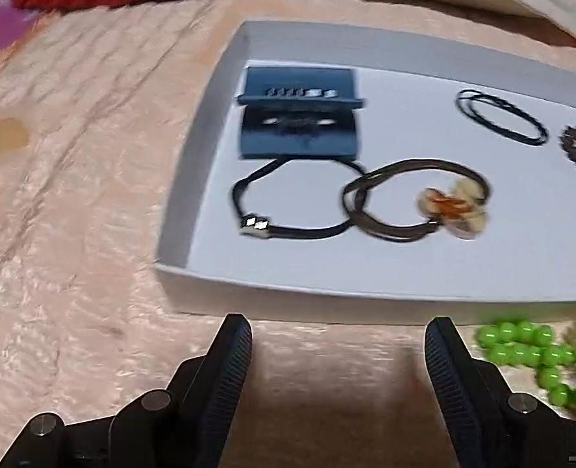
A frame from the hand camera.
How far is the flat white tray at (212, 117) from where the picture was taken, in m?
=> 0.201
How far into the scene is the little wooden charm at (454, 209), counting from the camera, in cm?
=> 18.1
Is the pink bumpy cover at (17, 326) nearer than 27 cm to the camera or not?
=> yes
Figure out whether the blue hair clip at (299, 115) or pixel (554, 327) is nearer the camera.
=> pixel (554, 327)
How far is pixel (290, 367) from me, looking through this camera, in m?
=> 0.143
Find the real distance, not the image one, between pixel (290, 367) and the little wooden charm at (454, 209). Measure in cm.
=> 10.7
